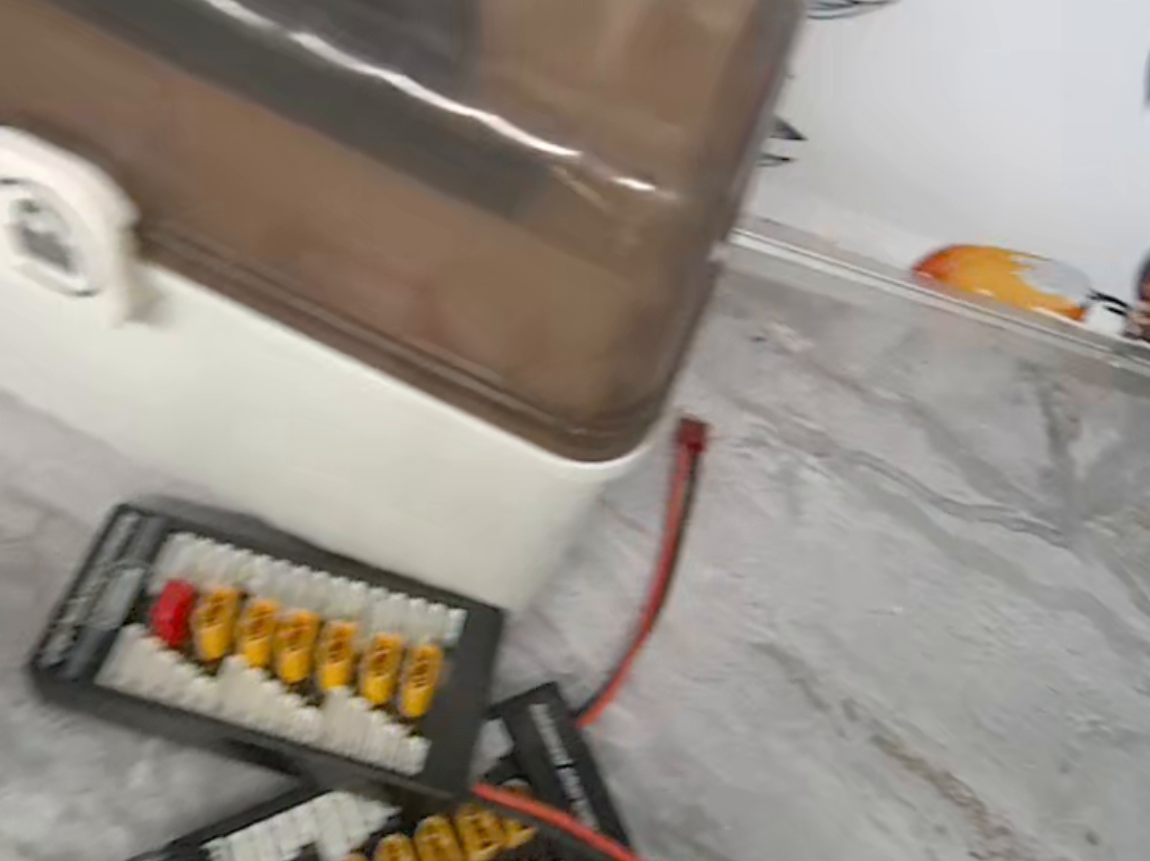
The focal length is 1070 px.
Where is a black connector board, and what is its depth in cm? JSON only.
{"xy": [241, 641], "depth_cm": 34.3}
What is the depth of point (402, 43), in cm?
22.4
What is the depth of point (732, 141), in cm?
23.0
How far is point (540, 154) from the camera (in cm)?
22.4
